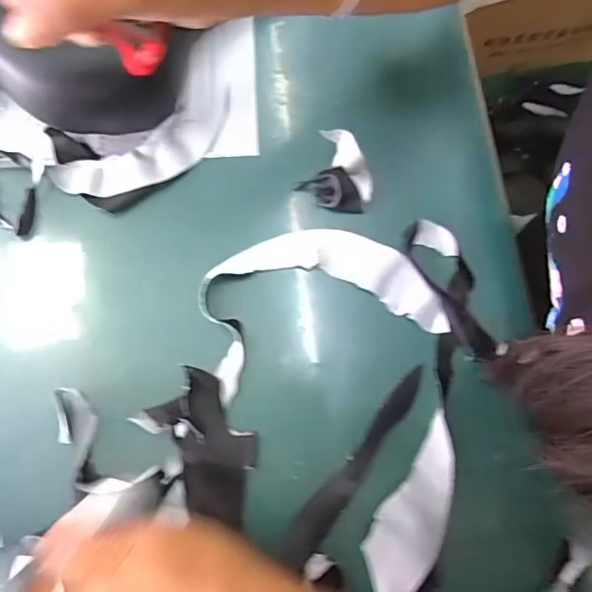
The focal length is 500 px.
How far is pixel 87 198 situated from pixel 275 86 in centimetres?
17.7

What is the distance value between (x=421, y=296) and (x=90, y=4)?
265 mm

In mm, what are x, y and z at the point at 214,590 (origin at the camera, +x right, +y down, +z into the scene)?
(-38, 139, 235)

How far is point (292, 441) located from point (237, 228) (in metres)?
0.16

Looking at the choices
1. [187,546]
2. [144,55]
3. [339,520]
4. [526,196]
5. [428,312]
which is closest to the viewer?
[187,546]

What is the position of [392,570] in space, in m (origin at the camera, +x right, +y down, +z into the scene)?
(0.059, 0.167, 0.303)

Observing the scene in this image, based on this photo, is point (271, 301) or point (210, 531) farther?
point (271, 301)

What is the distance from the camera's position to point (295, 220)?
15.24 inches

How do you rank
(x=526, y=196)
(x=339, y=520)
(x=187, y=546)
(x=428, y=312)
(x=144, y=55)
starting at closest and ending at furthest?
(x=187, y=546), (x=144, y=55), (x=339, y=520), (x=428, y=312), (x=526, y=196)

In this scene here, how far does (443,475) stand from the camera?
0.33 metres

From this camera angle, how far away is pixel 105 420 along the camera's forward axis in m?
0.34

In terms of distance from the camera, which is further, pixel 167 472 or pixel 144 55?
pixel 167 472

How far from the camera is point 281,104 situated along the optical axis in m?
0.41

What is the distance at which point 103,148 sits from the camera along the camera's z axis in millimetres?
398

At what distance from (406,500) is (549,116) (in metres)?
1.07

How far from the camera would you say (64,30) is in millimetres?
237

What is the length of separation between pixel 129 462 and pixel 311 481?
12.2cm

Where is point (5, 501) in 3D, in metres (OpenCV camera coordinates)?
(-0.193, 0.136, 0.330)

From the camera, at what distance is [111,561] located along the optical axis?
9.66 inches

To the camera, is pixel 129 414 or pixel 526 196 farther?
pixel 526 196

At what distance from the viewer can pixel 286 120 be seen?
408 millimetres

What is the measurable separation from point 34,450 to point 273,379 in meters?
0.17

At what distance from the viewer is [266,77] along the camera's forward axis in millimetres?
414
